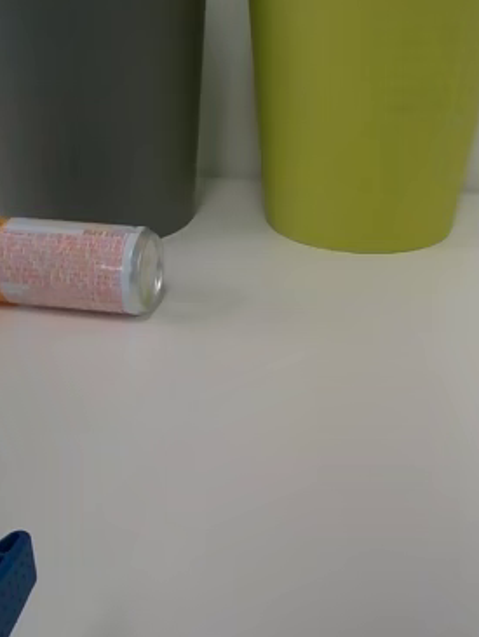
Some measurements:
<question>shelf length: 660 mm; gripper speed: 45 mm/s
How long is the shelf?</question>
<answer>660 mm</answer>
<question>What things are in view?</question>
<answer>A drink can, a dark grey bin, a yellow-green bin, a white surface and part of a blue gripper.</answer>
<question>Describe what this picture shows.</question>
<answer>A drink can lies on its side on a white surface in front of a dark grey bin and a yellow-green bin, with a bit of a blue gripper at the lower left edge.</answer>
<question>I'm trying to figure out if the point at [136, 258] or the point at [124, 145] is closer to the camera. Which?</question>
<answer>The point at [136, 258] is nearer.</answer>
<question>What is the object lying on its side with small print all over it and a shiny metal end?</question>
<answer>It is a drink can.</answer>
